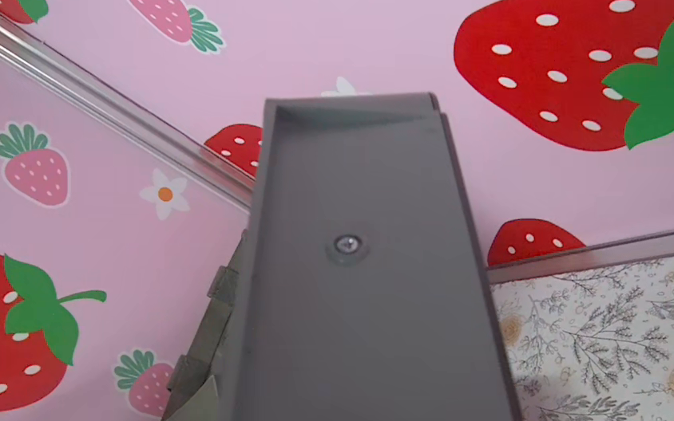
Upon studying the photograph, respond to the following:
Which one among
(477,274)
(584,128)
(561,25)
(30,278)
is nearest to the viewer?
(477,274)

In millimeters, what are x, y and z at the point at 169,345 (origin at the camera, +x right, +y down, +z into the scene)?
(-220, 171, 719)

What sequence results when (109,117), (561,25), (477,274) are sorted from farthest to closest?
(109,117) → (561,25) → (477,274)

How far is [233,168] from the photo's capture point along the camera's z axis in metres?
0.79

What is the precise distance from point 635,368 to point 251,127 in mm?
492

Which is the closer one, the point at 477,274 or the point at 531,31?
the point at 477,274

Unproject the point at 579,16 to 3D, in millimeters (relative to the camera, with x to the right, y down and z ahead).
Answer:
(171, -124, 387)

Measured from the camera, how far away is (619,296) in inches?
19.83

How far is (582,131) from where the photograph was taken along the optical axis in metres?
0.47

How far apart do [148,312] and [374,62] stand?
1.407ft

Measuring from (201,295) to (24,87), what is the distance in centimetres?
30.8

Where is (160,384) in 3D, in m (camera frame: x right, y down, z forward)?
(-0.230, 0.216, 0.703)

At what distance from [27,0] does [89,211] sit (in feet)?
0.72

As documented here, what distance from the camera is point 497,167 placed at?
555 millimetres

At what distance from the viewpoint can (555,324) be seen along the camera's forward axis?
555 millimetres

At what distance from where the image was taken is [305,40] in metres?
0.52

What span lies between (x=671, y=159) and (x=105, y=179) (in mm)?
643

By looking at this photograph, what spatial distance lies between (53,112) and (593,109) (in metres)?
0.62

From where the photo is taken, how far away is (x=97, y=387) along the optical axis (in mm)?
670

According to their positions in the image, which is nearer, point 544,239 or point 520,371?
point 520,371

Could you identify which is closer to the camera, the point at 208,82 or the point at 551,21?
the point at 551,21

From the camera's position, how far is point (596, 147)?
0.47m

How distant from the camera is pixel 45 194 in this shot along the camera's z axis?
694 millimetres
